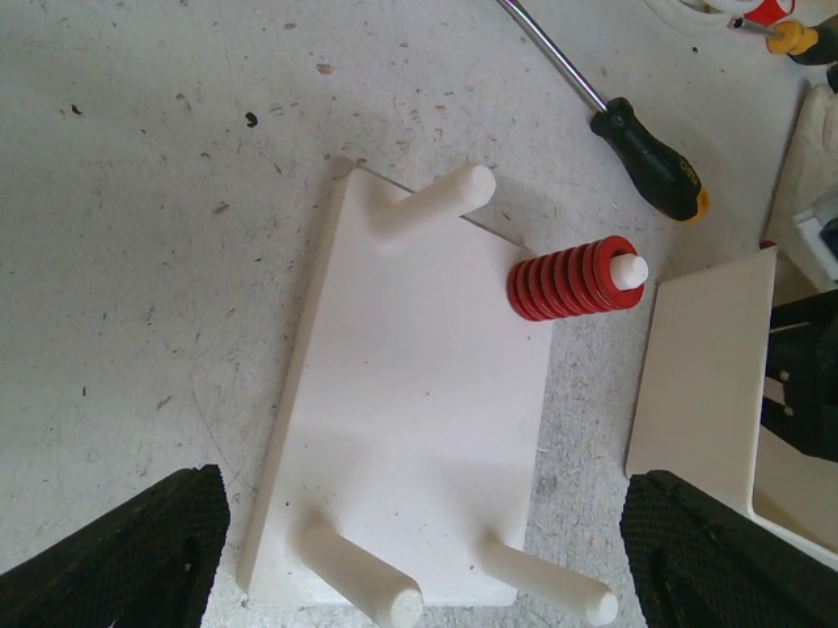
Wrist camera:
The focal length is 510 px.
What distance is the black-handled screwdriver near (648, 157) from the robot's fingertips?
28.1 cm

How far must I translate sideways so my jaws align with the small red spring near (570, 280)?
5.6 cm to the right

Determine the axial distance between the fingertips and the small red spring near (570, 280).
12.2 cm

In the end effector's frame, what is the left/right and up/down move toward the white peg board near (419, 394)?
0.5 cm to the left, then 4.3 cm down

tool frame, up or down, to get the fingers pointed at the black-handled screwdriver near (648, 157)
up

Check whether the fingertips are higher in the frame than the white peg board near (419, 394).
no

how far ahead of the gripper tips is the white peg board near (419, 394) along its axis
10.0 cm

